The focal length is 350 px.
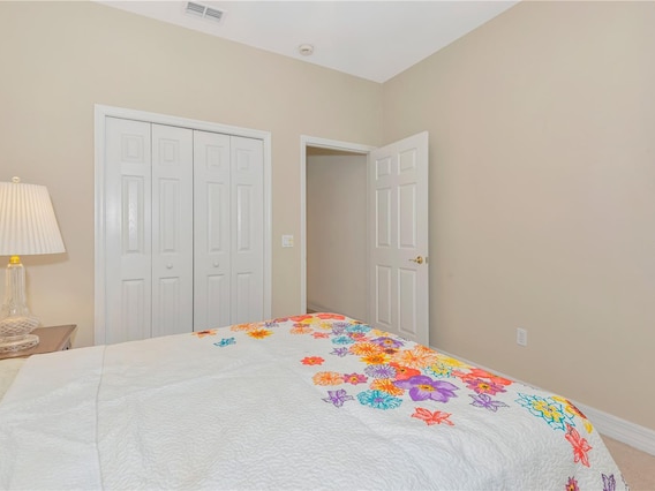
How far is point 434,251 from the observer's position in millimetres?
3150

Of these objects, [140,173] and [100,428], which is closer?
[100,428]

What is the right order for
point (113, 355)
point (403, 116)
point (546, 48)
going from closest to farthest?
point (113, 355) → point (546, 48) → point (403, 116)

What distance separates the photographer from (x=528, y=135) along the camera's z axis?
7.88 ft

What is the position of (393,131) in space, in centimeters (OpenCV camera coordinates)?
(68, -116, 357)

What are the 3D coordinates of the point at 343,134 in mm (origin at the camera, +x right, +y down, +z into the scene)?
(156, -1106, 3480)

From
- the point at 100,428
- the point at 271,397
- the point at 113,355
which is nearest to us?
the point at 100,428

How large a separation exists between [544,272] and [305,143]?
2.22 m

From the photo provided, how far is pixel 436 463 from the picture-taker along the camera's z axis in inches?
28.8

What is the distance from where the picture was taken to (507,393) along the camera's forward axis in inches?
40.6

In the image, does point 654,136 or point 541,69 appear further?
point 541,69

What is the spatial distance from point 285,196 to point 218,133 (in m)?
0.76

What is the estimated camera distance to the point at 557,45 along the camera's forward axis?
2234 mm

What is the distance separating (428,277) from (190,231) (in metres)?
2.04

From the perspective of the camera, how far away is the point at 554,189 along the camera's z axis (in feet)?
7.42

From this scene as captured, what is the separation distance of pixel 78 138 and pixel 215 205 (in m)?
0.99

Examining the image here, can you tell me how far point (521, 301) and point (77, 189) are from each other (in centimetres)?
315

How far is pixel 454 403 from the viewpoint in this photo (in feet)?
3.19

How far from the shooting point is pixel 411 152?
312 centimetres

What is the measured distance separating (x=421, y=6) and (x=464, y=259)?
1.91m

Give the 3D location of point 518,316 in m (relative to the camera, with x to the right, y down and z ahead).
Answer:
(1.36, 0.51, 2.48)

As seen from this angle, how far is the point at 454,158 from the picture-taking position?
9.63 ft

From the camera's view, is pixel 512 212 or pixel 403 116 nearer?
pixel 512 212
